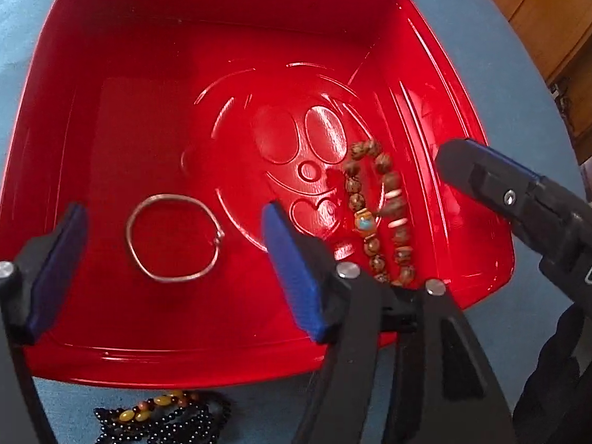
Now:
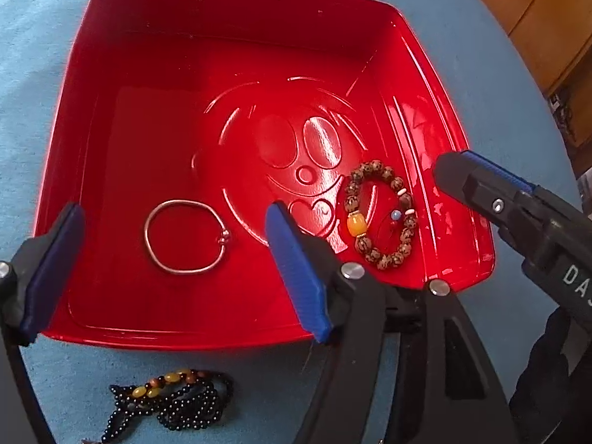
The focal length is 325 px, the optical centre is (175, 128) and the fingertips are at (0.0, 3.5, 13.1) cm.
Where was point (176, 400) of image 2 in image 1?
[167, 424]
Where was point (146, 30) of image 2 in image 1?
[131, 15]
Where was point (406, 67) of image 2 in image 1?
[414, 51]
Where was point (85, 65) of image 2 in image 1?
[59, 53]
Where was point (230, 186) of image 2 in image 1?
[225, 185]
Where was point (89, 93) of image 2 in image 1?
[65, 84]
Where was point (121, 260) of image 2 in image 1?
[102, 268]
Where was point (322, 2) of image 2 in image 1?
out of view
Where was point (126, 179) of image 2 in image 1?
[109, 177]
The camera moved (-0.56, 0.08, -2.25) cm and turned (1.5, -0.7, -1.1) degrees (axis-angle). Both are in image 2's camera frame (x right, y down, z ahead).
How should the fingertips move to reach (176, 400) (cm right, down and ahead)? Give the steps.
In image 1: (167, 424)
Lens distortion: too large to triangulate
Depth ≈ 12.3 cm
Right of the camera ≈ 0.0 cm
Down from the camera ≈ 13.9 cm
From the fingertips = (right, down, depth) - fingertips = (0.0, 13.9, 12.3) - (0.0, 3.5, 13.1) = (0.0, 10.4, -0.8) cm
Between the fingers? no
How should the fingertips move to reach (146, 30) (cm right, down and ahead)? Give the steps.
In image 1: (131, 15)
Lens distortion: small
With the camera's turn undone = (131, 15) rotated by (-1.5, 0.7, 1.1) degrees = (137, 24)
Shift in x = 137 - 146 = -9 px, too small to triangulate
Depth ≈ 25.4 cm
Right of the camera ≈ -2.3 cm
Down from the camera ≈ -7.9 cm
From the fingertips = (right, down, depth) - fingertips = (-2.3, -7.9, 25.4) - (0.0, 3.5, 13.1) = (-2.3, -11.4, 12.3) cm
Between the fingers? no
